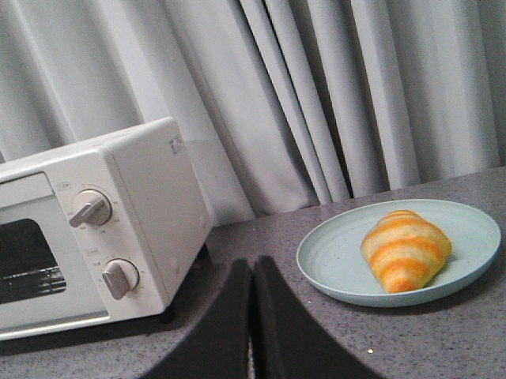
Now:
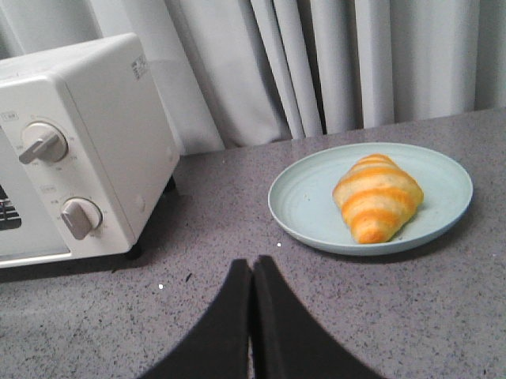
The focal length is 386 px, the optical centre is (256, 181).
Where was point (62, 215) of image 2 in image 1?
[104, 275]
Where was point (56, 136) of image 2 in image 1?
[102, 201]
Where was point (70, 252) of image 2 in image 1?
[108, 315]
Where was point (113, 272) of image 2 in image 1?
[148, 335]
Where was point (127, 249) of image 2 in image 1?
[161, 311]
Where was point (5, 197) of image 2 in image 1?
[54, 264]
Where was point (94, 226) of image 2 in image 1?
[132, 286]
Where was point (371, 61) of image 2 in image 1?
[388, 128]
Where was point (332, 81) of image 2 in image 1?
[353, 148]
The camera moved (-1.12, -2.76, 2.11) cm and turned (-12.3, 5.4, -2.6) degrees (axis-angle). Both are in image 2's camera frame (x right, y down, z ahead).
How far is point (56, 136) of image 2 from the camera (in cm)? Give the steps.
Match in image 1: (102, 201)
Lens distortion: small
With the camera's turn undone = (102, 201) rotated by (12.3, -5.4, 2.6) degrees = (56, 108)
Parallax in y = 108 - 136 = -28 px
Pixels from centre = 108 - 181 = -73 px
Depth = (focal length * move down - pixels from centre * move ahead) / parallax = (386 * (-2.76) - (-73) * 2.11) / (-28) = (-1065.36 - (-154.03)) / (-28) = -911.33 / (-28) = 32.5 cm
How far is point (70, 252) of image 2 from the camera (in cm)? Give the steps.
Match in image 1: (108, 315)
Lens distortion: small
With the camera's turn undone = (108, 315) rotated by (12.3, -5.4, 2.6) degrees = (69, 223)
Parallax in y = 223 - 252 = -29 px
Pixels from centre = 223 - 181 = 42 px
Depth = (focal length * move down - pixels from centre * move ahead) / parallax = (386 * (-2.76) - 42 * 2.11) / (-29) = (-1065.36 - 88.62) / (-29) = -1153.98 / (-29) = 39.8 cm
